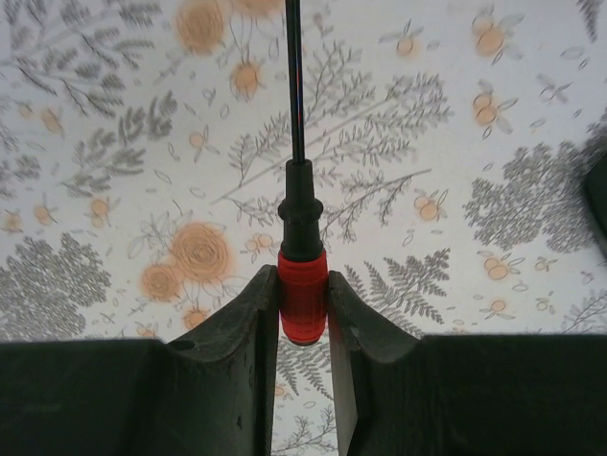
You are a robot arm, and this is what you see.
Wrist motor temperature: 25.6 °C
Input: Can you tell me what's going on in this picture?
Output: Two dark gripper fingers hold a tool with a red and black handle and a long dark shaft above a pale surface patterned with leaves and orange flowers.
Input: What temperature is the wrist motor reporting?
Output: The wrist motor is reporting 25.6 °C.
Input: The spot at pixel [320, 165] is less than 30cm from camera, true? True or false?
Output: true
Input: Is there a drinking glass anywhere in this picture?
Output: No, there isn't.
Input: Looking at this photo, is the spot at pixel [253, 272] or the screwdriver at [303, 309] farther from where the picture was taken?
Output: the spot at pixel [253, 272]
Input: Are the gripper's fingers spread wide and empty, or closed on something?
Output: Closed on something
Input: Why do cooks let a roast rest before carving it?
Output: Resting helps the meat hold on to its juices when it is cut.
